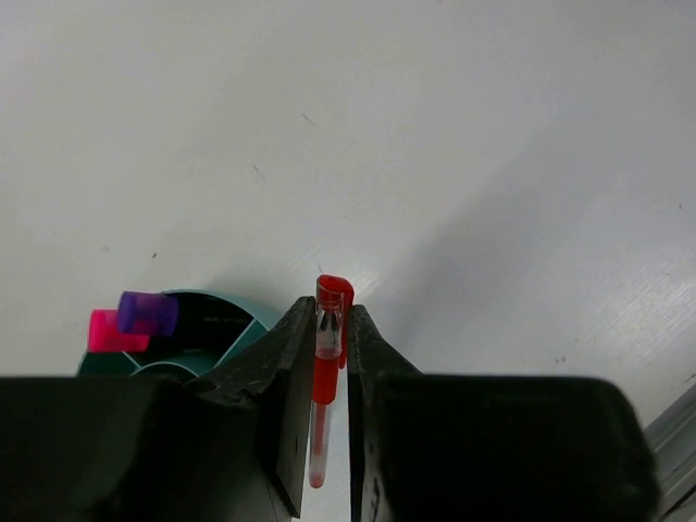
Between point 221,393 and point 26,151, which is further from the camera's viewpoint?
point 26,151

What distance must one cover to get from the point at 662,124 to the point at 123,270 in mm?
486

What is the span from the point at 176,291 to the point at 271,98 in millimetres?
206

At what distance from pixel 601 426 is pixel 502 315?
0.341 metres

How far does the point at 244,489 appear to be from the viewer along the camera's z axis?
63 mm

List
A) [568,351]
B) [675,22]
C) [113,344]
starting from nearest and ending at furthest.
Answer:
[113,344], [568,351], [675,22]

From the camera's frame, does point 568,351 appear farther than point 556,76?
No

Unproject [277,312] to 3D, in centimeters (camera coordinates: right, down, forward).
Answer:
(-6.0, 4.1, 36.3)

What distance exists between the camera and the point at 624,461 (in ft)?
0.099

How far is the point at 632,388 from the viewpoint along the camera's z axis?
0.341m

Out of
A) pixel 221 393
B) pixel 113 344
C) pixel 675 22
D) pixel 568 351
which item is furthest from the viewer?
pixel 675 22

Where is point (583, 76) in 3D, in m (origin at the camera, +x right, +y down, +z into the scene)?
(0.206, -0.165, 0.370)

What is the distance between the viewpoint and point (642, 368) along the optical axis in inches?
13.48

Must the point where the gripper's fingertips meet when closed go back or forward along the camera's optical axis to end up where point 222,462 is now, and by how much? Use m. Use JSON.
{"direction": "back", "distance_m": 0.095}

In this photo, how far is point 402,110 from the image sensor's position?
14.84 inches

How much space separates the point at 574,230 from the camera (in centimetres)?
35.7

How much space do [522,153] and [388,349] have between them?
12.70 inches

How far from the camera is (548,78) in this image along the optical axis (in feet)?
1.221

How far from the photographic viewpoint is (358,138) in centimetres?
37.7

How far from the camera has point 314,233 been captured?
0.370m

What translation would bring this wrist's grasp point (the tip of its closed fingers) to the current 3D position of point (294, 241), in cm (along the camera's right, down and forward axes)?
(-4.0, -3.6, 22.1)

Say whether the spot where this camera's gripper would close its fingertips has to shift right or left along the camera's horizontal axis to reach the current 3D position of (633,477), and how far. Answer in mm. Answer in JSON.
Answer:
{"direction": "right", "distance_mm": 26}

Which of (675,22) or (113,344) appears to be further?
(675,22)

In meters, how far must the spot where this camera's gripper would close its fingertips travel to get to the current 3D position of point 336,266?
0.217

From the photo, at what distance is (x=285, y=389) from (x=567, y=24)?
1.414 feet

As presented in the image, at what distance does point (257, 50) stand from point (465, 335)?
31.6 centimetres

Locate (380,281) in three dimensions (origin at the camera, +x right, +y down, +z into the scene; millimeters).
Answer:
(27, 14, 362)
